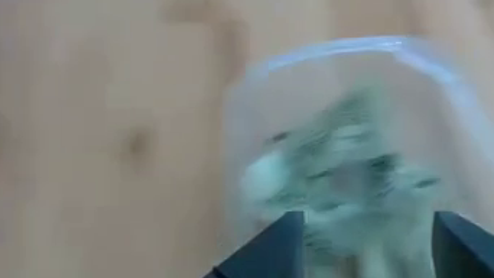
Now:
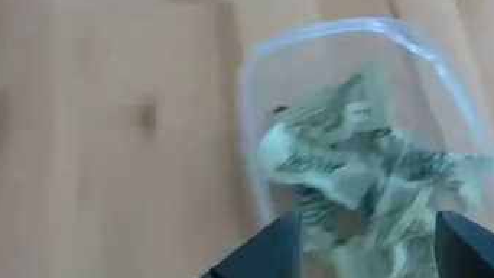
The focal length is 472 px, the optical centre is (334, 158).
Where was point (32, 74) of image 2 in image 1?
[22, 99]
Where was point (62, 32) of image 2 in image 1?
[57, 54]
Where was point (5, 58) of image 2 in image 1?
out of view
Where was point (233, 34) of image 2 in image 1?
[235, 54]
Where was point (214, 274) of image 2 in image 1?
on the gripper
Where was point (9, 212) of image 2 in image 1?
out of view
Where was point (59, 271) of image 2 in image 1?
out of view
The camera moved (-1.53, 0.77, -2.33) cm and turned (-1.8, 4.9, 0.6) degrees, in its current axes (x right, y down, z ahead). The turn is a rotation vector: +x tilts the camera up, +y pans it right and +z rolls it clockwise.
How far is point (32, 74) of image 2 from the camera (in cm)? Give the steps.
Match in image 1: (22, 99)
Lens distortion: small
With the camera's turn undone = (22, 99) rotated by (1.8, -4.9, -0.6) degrees = (-42, 83)
Parallax in x = -42 - 32 = -74 px
Pixels from centre = -42 - 334 = -376 px
Depth = (focal length * move right - pixels from centre * move ahead) / parallax = (472 * (-1.53) - (-376) * (-2.33)) / (-74) = (-722.16 - 876.08) / (-74) = -1598.24 / (-74) = 21.6 cm
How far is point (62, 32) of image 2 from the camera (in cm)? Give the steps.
Match in image 1: (57, 54)
Lens distortion: small
With the camera's turn undone = (57, 54) rotated by (1.8, -4.9, -0.6) degrees = (-4, 35)
Parallax in x = -4 - 62 = -66 px
Pixels from centre = -4 - 334 = -338 px
Depth = (focal length * move right - pixels from centre * move ahead) / parallax = (472 * (-1.53) - (-338) * (-2.33)) / (-66) = (-722.16 - 787.54) / (-66) = -1509.7 / (-66) = 22.9 cm
